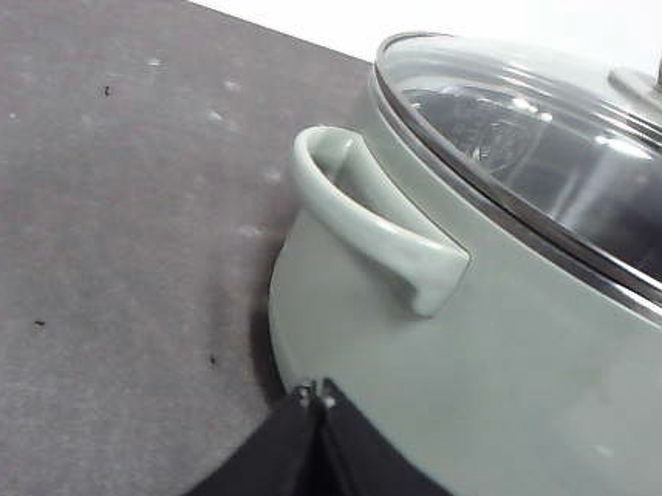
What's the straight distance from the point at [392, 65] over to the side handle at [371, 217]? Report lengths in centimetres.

Looks like 10.9 centimetres.

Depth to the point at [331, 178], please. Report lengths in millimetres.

243 millimetres.

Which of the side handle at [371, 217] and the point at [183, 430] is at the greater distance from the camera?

The point at [183, 430] lies farther out.

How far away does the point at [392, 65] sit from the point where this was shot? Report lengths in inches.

I'd say 11.3 inches.

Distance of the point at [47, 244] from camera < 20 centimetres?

no

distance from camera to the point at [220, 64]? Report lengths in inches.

24.1 inches or so.

